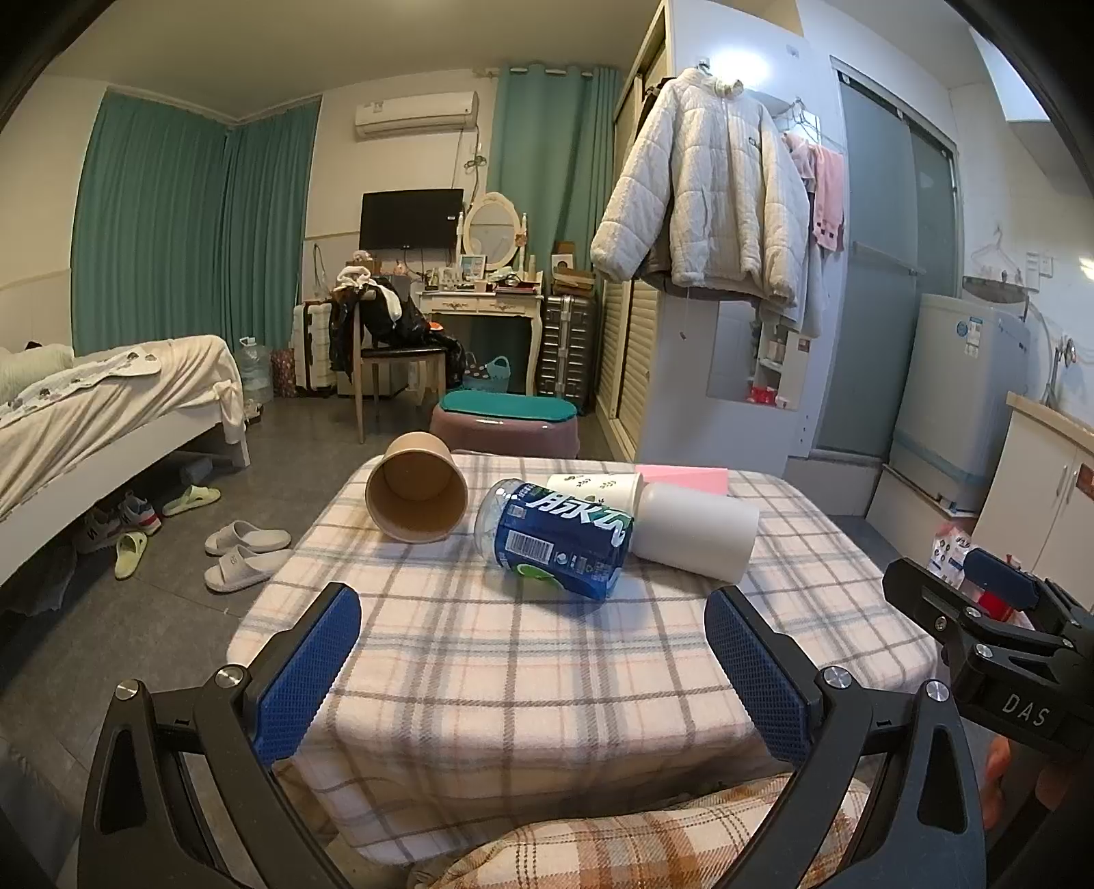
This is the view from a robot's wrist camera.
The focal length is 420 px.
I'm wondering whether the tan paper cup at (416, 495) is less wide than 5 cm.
No
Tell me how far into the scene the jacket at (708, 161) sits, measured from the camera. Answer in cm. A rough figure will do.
It's about 88 cm away.
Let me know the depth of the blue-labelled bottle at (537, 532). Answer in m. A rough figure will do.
About 0.30 m from the camera.
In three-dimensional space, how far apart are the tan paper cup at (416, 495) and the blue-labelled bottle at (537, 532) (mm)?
Straight line: 143 mm.
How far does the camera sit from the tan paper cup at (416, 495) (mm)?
The camera is 384 mm from the tan paper cup at (416, 495).
